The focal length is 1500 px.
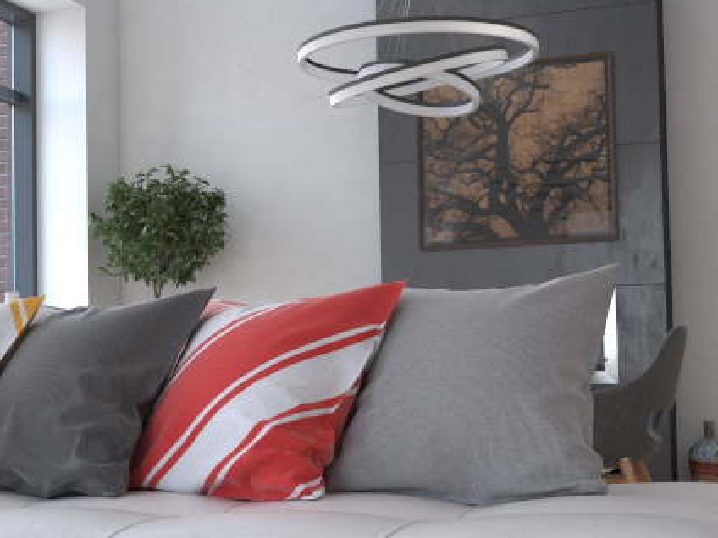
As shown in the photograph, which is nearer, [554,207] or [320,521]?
[320,521]

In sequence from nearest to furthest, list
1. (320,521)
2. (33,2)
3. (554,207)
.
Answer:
(320,521), (554,207), (33,2)

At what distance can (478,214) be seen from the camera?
820 centimetres

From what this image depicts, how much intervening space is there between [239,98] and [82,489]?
6442 mm

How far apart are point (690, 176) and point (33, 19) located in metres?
3.91

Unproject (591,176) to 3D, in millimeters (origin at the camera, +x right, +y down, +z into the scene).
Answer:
(1202, -478, 8038)

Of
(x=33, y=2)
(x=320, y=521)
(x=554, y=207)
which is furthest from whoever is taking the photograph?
(x=33, y=2)

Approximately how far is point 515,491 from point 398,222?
577 cm

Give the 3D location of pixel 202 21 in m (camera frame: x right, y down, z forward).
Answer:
(-0.96, -1.51, 9.15)

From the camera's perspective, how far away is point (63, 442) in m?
2.78

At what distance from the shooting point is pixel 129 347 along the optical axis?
2.89m

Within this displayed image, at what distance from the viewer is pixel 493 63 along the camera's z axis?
655cm

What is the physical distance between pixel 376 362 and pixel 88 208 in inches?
245

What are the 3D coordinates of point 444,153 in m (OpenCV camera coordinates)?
(0.46, -0.63, 8.28)

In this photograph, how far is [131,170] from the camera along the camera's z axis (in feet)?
30.2

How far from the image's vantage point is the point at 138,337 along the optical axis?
290cm

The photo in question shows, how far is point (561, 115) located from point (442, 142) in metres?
0.64

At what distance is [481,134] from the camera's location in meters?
8.23

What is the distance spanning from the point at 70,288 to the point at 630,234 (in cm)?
321

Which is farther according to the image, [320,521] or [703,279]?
[703,279]

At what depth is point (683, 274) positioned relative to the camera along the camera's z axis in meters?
8.19

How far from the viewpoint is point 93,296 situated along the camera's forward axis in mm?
8804
